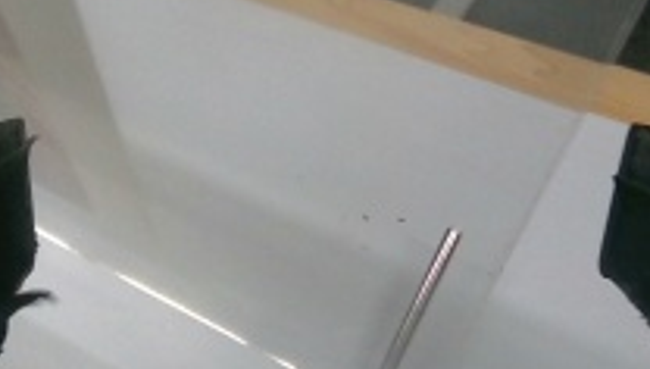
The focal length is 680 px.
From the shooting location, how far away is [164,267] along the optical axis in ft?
0.74

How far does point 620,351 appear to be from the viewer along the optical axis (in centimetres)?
25.7

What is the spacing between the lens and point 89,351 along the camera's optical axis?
23.2 cm

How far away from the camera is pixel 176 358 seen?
23.4 centimetres

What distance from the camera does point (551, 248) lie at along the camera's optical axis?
0.28 m

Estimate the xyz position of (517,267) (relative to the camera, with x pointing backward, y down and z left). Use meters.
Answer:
(-0.276, 0.031, -0.073)

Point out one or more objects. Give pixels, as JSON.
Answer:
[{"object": "thin metal pin", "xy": [417, 314]}]

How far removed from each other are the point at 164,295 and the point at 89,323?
28 millimetres

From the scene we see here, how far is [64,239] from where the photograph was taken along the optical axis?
25.2cm

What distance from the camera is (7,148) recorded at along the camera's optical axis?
8.4cm

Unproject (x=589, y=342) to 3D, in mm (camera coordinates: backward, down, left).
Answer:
(-258, 55, -92)

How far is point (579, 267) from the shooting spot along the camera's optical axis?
0.917 ft

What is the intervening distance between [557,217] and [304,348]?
13.2cm
